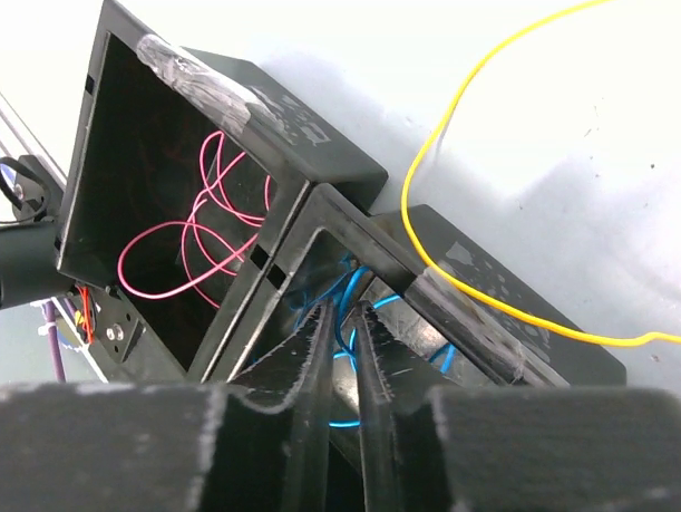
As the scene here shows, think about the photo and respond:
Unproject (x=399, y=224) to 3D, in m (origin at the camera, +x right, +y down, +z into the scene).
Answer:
(0.020, -0.010, 0.144)

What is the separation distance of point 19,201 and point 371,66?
36.4 centimetres

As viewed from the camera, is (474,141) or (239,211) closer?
(474,141)

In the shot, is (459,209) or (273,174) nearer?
(273,174)

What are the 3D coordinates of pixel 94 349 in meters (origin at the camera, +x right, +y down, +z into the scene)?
(-0.218, 0.083, 0.384)

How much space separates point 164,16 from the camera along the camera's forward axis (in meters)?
0.264

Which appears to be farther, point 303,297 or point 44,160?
point 44,160

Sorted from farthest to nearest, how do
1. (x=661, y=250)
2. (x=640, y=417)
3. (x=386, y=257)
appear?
(x=661, y=250) → (x=386, y=257) → (x=640, y=417)

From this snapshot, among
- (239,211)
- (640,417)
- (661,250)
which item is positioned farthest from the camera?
(239,211)

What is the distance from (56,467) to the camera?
0.101ft

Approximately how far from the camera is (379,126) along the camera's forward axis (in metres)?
0.199

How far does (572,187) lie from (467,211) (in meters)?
0.041

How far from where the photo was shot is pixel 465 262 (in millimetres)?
151

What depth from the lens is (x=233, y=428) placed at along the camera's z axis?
4.3cm

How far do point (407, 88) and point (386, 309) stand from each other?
10.2cm

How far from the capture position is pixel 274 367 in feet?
0.285

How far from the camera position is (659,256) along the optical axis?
0.150 m

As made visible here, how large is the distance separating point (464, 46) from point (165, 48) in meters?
0.113

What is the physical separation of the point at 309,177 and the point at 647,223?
119 millimetres

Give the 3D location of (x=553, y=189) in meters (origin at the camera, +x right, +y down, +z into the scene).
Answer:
(0.081, -0.026, 0.164)

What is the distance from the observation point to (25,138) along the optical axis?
0.393m

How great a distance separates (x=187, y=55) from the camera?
0.500 ft

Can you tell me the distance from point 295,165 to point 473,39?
0.096 meters
